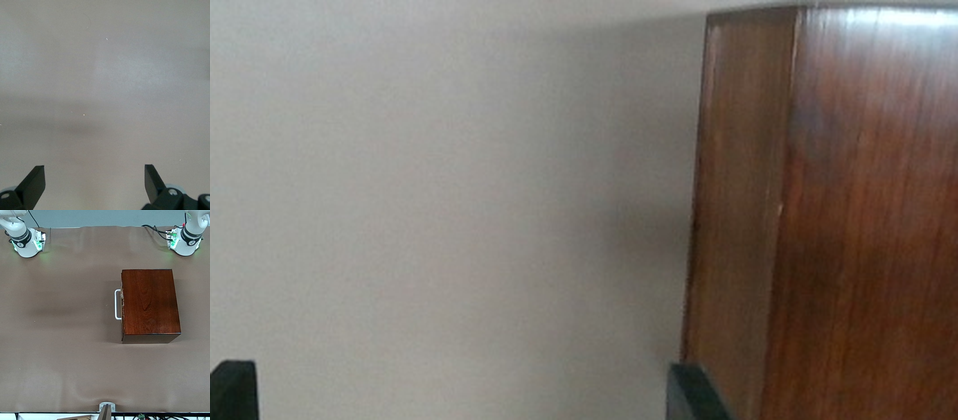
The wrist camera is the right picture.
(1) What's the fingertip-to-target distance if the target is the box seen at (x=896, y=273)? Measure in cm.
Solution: Distance is 31.9 cm.
